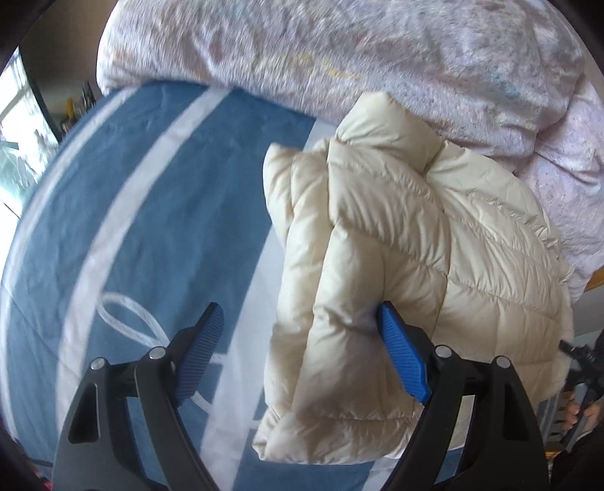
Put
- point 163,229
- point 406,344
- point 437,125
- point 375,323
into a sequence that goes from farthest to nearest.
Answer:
point 437,125 > point 163,229 > point 375,323 > point 406,344

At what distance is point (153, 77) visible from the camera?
168 millimetres

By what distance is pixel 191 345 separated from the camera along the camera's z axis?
0.240 ft

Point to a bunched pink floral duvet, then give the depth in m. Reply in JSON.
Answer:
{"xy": [339, 49], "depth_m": 0.154}

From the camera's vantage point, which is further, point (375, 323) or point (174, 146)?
point (174, 146)

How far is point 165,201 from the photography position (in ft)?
0.539

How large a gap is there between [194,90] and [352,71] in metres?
0.179

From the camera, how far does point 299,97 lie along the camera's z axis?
0.188m

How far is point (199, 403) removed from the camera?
0.383ft

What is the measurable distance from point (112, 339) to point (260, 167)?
0.626 ft

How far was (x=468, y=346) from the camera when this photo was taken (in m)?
0.109

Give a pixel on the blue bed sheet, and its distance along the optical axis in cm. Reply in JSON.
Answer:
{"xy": [158, 211], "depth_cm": 16.1}

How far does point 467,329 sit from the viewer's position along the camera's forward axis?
0.367ft

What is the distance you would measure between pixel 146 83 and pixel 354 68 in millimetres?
252

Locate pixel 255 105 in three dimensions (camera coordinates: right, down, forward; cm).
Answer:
(-5.1, -15.4, 22.0)

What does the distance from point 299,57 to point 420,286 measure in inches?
8.39

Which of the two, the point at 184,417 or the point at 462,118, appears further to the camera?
the point at 462,118

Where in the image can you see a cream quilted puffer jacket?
[396, 272]

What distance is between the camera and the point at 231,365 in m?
0.127

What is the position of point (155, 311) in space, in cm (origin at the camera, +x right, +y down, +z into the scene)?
(-10.5, 4.7, 13.8)
